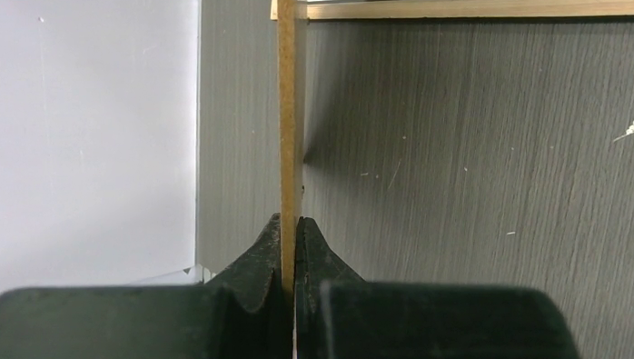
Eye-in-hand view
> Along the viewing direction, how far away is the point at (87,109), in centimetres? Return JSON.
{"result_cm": 58.9}
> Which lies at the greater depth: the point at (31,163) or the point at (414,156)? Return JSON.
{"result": "point at (31,163)"}
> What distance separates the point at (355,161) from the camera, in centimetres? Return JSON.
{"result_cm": 47.0}
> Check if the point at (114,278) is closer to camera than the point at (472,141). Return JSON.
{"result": false}
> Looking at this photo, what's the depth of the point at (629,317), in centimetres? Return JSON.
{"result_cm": 30.9}
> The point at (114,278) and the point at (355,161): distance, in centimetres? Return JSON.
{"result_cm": 49.8}
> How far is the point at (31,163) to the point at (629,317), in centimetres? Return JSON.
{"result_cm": 70.9}
